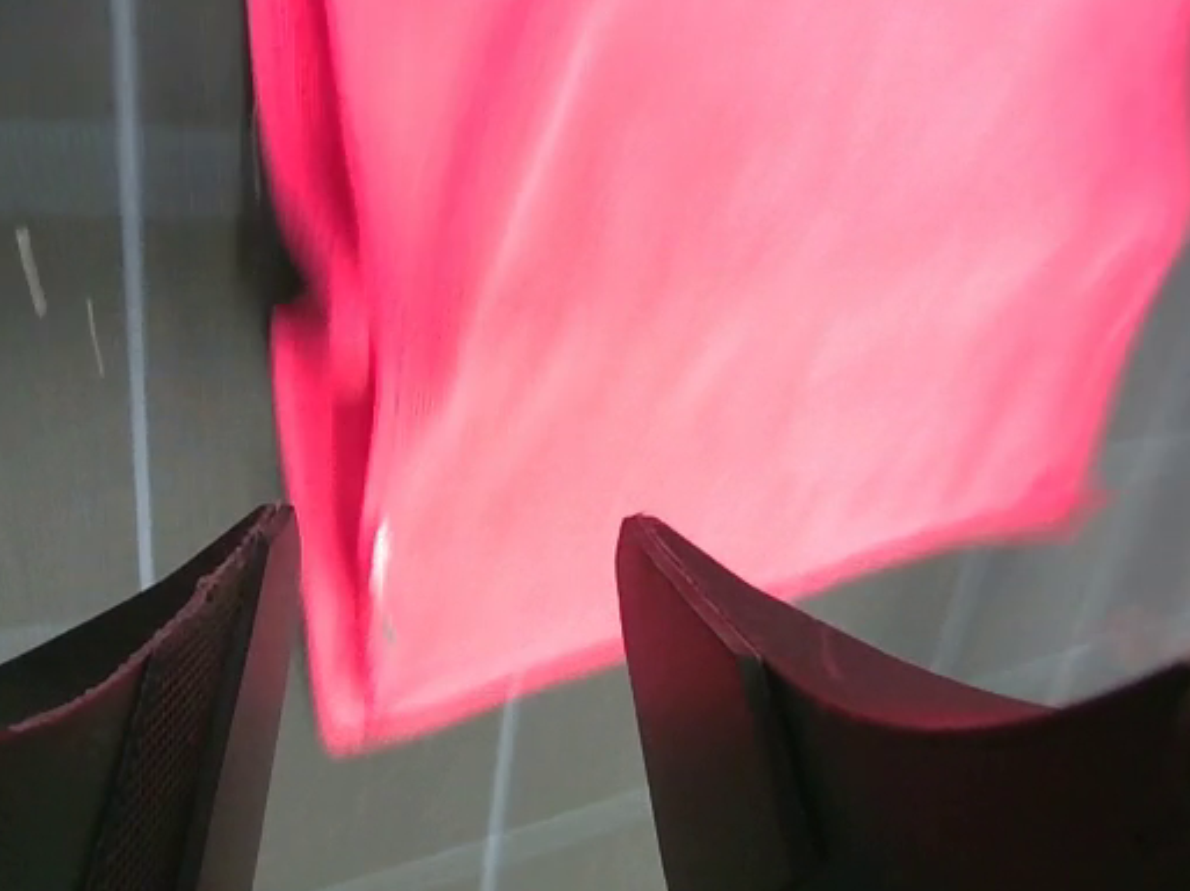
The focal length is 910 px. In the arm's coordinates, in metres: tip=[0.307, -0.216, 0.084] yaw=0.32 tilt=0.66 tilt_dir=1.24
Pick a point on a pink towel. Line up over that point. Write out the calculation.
Pink towel: pixel (741, 200)
Where the gripper would land: (328, 400)
Gap right in the image: about 0.116 m
Gap up in the image: about 0.039 m
Image right, in the arm's axes = (cos(yaw), sin(yaw)) = (cos(0.32), sin(0.32)) = (0.949, 0.315)
Image up, in the arm's axes = (-sin(yaw), cos(yaw)) = (-0.315, 0.949)
Move = gap right * image right + gap up * image up = 0.116 * (0.949, 0.315) + 0.039 * (-0.315, 0.949) = (0.098, 0.074) m
Goal = tip + move = (0.307, -0.216) + (0.098, 0.074) = (0.405, -0.142) m
Length of the move = sqrt(0.098^2 + 0.074^2) = 0.123 m
Lined up to begin with (within 0.02 m)? 0.123 >= 0.02, so no
